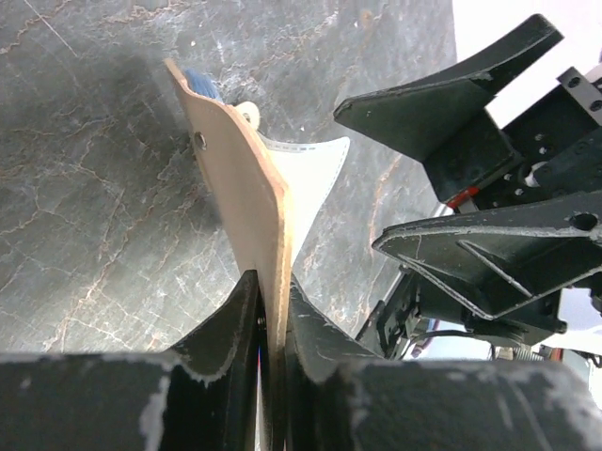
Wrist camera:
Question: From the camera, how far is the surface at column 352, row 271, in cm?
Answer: 38.8

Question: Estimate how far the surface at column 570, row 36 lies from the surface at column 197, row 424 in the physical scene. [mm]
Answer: 671

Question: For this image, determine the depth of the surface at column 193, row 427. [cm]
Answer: 4.0

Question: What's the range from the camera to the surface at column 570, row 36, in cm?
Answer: 54.5

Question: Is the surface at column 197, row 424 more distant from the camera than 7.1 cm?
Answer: no

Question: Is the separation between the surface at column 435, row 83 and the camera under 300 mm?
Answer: yes

